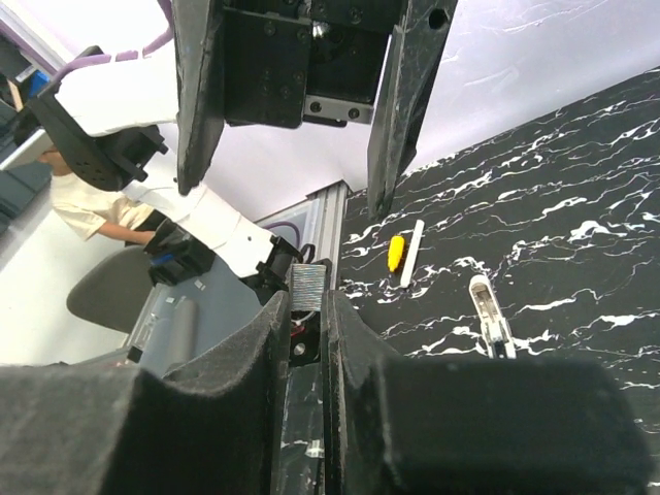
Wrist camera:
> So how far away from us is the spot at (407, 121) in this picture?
5.9in
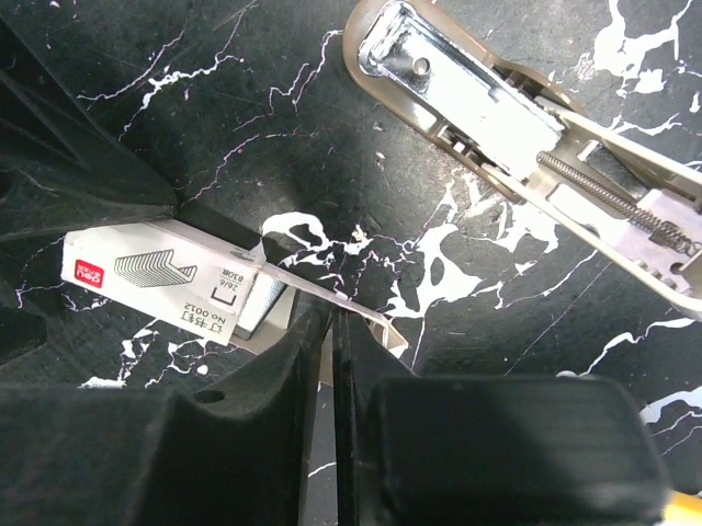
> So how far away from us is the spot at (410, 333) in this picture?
6.1in
